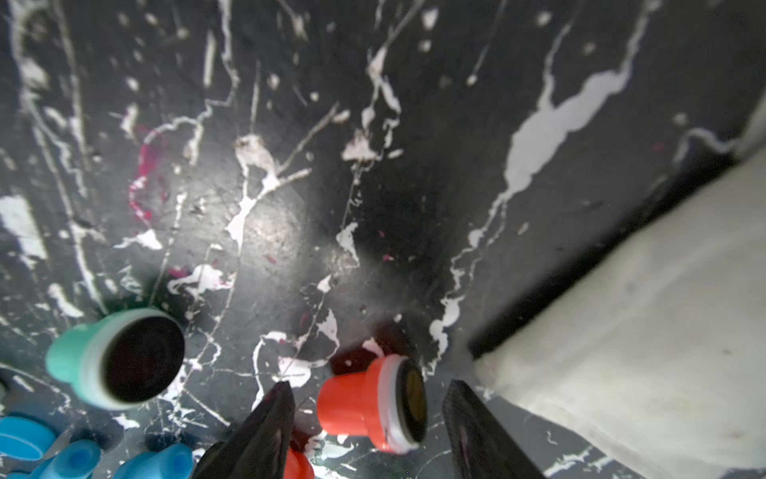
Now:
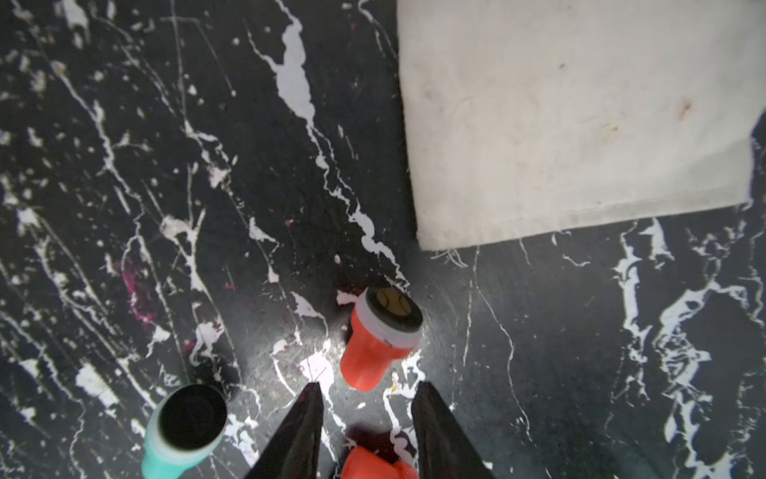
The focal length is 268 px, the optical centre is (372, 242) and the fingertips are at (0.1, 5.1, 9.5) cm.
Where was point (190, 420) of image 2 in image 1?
[142, 358]
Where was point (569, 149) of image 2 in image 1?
[647, 396]
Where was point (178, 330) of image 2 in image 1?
[175, 252]
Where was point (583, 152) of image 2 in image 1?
[650, 404]
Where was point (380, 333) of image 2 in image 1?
[386, 418]
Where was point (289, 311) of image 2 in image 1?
[312, 319]
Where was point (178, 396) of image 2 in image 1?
[140, 328]
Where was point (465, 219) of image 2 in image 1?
[530, 385]
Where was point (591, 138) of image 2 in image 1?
[666, 400]
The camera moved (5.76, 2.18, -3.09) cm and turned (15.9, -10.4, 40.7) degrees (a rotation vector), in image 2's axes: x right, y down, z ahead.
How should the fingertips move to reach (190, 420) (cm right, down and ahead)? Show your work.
Match in image 1: (142, 358)
Lens distortion: small
Without the rotation = (142, 358) rotated by (-15.9, 10.4, -40.7) degrees = (337, 571)
Shift in y = 571 - 420 = 151 px
Pixels from centre = 571 - 242 = 329 px
Depth = (focal length * move down - pixels from centre * move ahead) / shift = (268 * 2.18 - 329 * (-3.09)) / 151 = (584.24 - (-1016.61)) / 151 = 1600.85 / 151 = 10.6 cm
Right of the camera ≈ -7.2 cm
Down from the camera ≈ 6.6 cm
Offset = (right, down, depth) - fingertips = (-7.2, 6.6, 10.6) - (0.1, 5.1, 9.5) = (-7.3, 1.5, 1.1) cm
Between the fingers? no
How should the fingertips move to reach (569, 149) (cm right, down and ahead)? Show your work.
Match in image 1: (647, 396)
Lens distortion: small
Without the rotation = (647, 396) rotated by (-15.9, 10.4, -40.7) degrees = (901, 213)
Shift in x = 901 - 569 = 332 px
Pixels from centre = 901 - 372 = 529 px
Depth = (focal length * move right - pixels from centre * move ahead) / shift = (268 * 5.76 - 529 * (-3.09)) / 332 = (1543.68 - (-1634.61)) / 332 = 3178.29 / 332 = 9.6 cm
Right of the camera ≈ 7.1 cm
Down from the camera ≈ -3.1 cm
Offset = (right, down, depth) - fingertips = (7.1, -3.1, 9.6) - (0.1, 5.1, 9.5) = (7.0, -8.2, 0.1) cm
Between the fingers? no
